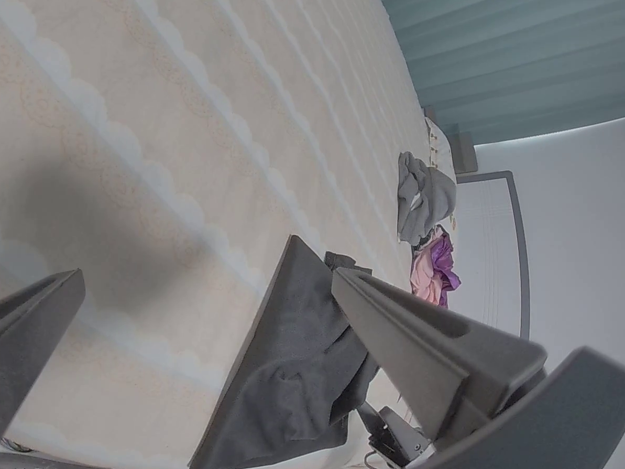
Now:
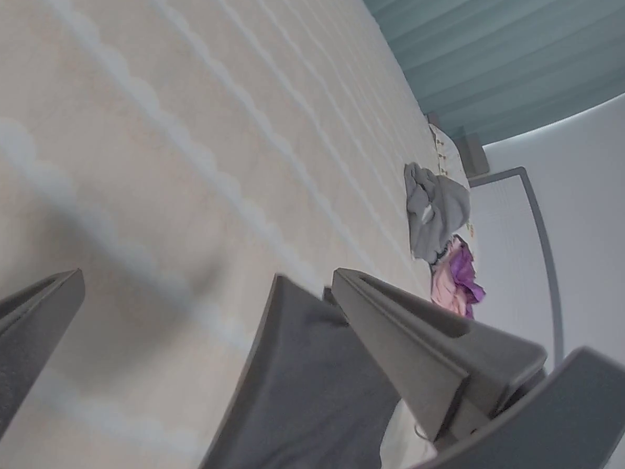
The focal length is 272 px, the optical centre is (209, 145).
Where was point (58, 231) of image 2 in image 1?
[126, 186]
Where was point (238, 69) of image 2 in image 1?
[269, 50]
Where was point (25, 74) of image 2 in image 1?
[95, 40]
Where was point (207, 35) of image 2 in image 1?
[245, 16]
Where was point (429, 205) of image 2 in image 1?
[418, 193]
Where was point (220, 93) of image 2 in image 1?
[255, 71]
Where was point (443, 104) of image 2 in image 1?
[440, 99]
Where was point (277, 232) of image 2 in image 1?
[294, 200]
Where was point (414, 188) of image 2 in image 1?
[406, 176]
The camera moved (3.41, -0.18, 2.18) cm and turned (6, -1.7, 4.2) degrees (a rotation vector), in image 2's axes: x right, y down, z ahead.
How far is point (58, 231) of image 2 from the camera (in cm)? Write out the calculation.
Match in image 1: (126, 186)
Lens distortion: too large to triangulate
Estimated depth: about 11.6 cm
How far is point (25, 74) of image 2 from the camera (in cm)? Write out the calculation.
Match in image 1: (95, 40)
Lens distortion: too large to triangulate
Estimated depth: about 12.4 cm
